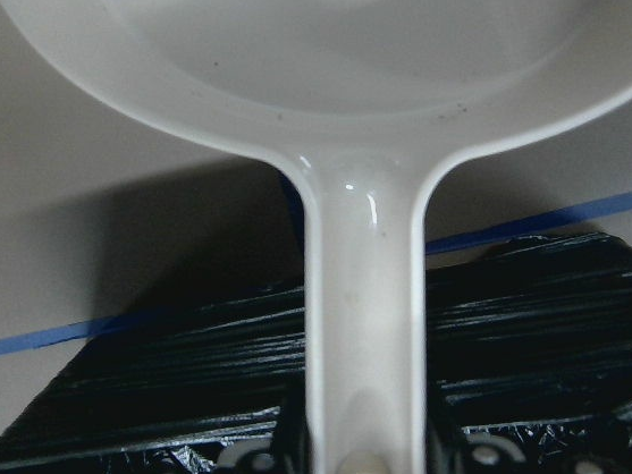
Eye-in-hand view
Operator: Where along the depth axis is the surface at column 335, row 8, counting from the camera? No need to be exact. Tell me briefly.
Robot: Roughly 20 cm.
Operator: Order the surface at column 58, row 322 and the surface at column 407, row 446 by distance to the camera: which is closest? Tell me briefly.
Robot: The surface at column 407, row 446 is closer to the camera.
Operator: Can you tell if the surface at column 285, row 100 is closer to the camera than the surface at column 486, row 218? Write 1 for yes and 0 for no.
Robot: 1
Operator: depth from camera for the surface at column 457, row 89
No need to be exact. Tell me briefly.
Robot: I'd estimate 20 cm.
